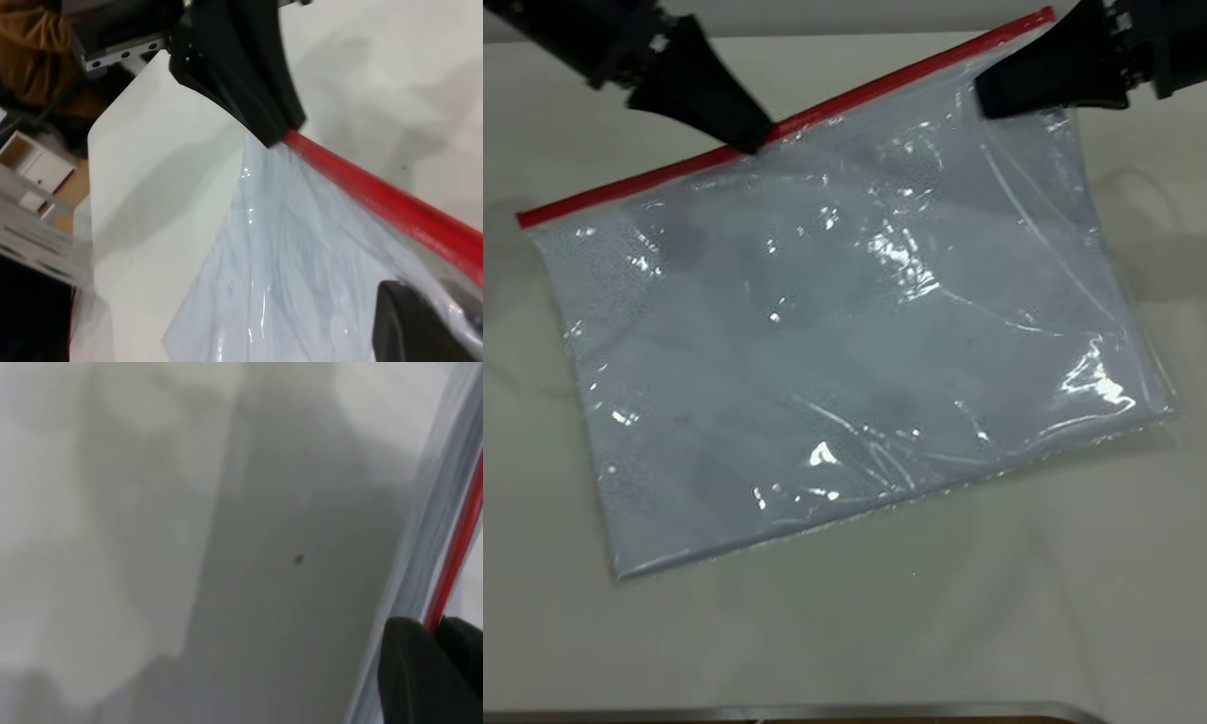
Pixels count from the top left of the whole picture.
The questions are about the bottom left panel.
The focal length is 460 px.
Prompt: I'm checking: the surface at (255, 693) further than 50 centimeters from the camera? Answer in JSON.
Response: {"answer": false}

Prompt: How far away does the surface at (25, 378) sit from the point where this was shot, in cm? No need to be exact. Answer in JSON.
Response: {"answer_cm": 21}

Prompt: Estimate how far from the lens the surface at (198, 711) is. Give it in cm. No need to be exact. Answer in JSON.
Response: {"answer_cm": 22}

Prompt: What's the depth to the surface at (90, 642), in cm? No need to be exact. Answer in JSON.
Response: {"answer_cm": 20}

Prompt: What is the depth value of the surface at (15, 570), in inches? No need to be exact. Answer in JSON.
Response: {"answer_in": 7}

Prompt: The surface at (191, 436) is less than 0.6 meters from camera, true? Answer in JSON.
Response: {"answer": true}

